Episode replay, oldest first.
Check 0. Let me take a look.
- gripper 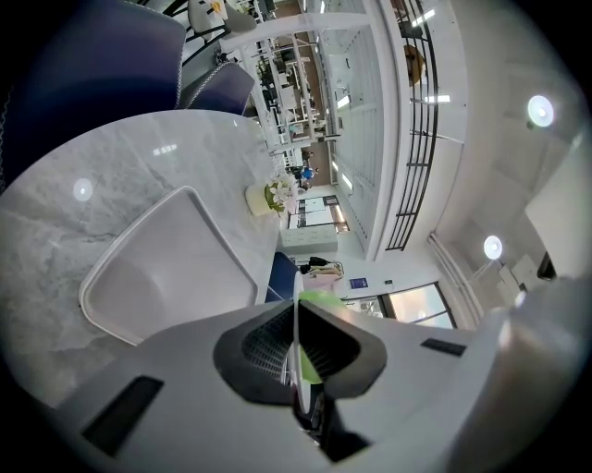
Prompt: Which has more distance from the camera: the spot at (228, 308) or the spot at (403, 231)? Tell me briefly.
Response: The spot at (403, 231), by depth.

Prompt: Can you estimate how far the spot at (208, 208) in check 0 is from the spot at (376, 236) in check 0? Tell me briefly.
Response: Just about 378.8 cm.

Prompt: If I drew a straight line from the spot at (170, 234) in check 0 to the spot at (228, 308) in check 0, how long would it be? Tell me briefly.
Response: That's roughly 22.6 cm.

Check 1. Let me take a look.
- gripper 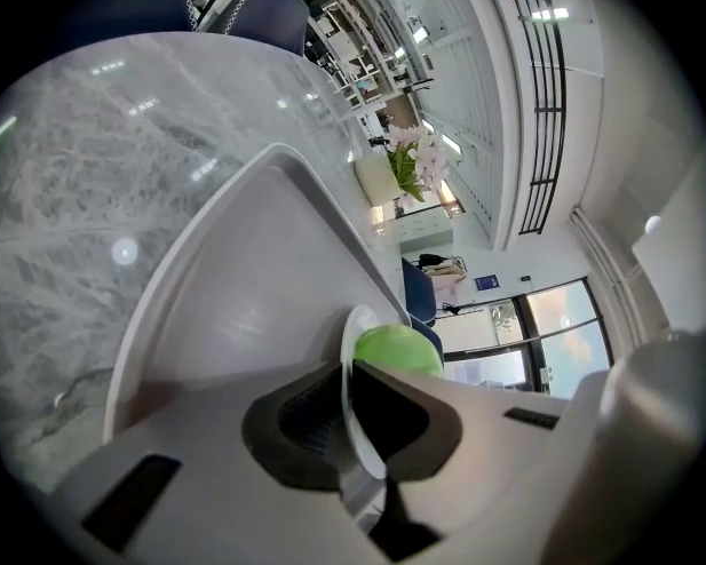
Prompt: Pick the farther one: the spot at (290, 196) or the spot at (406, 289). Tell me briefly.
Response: Looks like the spot at (406, 289).

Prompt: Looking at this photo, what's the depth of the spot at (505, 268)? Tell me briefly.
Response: Roughly 284.4 cm from the viewpoint.

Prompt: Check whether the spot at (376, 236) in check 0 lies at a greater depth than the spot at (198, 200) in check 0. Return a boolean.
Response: True

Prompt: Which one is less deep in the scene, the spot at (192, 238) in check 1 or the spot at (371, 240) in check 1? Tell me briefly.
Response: The spot at (192, 238) in check 1 sits closer.

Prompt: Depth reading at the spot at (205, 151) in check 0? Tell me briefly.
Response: It's roughly 29.6 cm from the lens.

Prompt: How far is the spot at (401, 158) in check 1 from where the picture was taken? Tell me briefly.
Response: Roughly 29.0 cm.

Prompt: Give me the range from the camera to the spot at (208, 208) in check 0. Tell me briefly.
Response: Approximately 30.7 cm.

